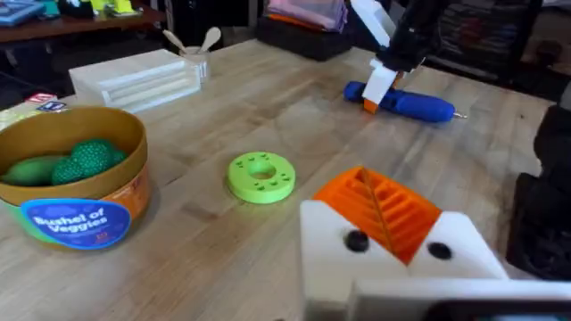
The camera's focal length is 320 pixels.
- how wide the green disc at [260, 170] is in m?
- 0.085 meters
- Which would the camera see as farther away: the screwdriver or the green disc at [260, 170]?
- The screwdriver
